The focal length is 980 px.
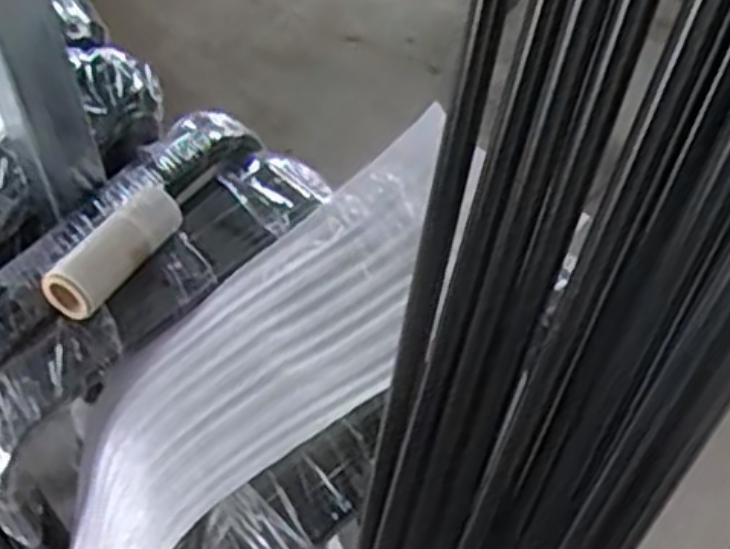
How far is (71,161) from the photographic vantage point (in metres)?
0.707

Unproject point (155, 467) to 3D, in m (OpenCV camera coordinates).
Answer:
(-0.123, 0.112, 0.567)

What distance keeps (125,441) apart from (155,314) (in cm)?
9.6

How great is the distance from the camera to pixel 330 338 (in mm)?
611

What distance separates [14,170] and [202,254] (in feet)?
0.512

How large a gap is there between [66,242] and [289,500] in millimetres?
244

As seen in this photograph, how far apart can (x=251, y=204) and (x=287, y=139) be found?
1460 mm

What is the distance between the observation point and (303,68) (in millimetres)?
2153

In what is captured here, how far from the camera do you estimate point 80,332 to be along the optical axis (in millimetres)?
634

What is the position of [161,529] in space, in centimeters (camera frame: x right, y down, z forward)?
(-11.1, 13.9, 53.1)

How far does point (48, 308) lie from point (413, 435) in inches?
15.15

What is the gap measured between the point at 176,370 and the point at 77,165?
0.198 meters

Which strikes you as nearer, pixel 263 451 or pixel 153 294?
pixel 263 451

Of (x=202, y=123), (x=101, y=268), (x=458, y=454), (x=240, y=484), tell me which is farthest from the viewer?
(x=202, y=123)

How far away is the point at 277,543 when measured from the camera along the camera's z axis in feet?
1.766

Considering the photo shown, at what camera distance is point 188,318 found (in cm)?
63.9

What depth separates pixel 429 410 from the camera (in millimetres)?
326

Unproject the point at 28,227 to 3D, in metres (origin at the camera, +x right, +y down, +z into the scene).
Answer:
(-0.243, -0.034, 0.699)

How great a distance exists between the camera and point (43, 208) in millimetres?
703

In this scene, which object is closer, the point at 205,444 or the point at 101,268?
the point at 205,444

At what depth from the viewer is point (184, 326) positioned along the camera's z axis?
0.633 meters

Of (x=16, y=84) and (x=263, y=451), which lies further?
(x=16, y=84)

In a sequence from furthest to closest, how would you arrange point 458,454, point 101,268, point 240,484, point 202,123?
point 202,123 > point 101,268 > point 240,484 > point 458,454
